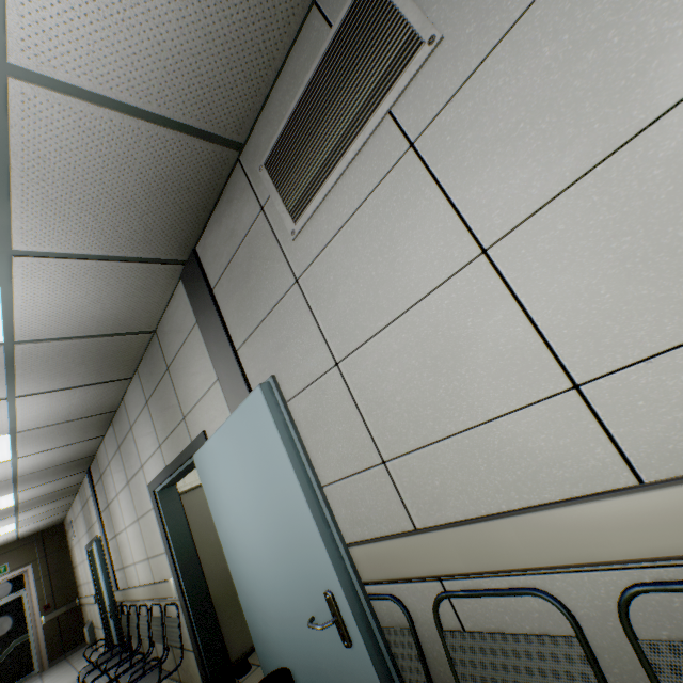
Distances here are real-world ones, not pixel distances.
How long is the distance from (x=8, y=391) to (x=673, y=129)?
4431mm

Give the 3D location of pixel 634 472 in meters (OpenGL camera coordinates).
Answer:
(0.78, -0.35, -0.91)

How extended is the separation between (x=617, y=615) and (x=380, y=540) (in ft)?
2.67

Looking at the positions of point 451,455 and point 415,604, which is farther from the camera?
point 415,604

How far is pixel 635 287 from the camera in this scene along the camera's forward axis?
87 centimetres

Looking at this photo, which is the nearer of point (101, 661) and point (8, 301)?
point (8, 301)

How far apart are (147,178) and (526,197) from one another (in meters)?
1.84

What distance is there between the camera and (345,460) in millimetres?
1657

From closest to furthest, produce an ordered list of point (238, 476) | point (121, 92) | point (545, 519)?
point (545, 519), point (121, 92), point (238, 476)

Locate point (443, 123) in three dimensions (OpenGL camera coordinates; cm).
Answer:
(34, 74, -115)

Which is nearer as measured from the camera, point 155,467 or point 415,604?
point 415,604

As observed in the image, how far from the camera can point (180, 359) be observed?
9.46ft

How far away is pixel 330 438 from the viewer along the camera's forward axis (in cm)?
171

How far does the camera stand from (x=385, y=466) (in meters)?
1.49

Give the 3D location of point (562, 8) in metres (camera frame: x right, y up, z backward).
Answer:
(0.59, 0.88, -0.90)

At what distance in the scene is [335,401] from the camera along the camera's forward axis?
5.44ft

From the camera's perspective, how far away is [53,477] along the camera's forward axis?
5828 millimetres

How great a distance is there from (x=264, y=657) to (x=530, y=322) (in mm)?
2657

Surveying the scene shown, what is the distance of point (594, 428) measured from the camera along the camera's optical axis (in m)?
0.96

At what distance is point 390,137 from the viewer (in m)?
1.30

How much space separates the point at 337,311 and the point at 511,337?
2.49ft

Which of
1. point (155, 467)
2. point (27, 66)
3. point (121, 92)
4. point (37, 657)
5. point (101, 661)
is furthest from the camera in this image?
point (37, 657)

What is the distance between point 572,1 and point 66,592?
562 inches
